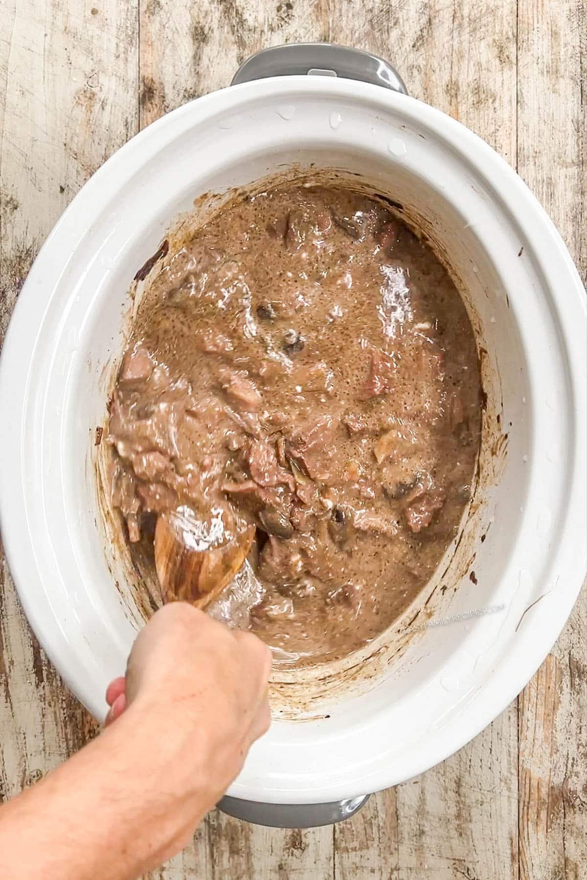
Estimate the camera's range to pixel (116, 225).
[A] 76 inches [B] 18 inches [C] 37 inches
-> B
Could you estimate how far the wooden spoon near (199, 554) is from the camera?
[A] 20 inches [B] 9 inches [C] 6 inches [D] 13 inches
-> A
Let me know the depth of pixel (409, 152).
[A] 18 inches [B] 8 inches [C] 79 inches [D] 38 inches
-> A
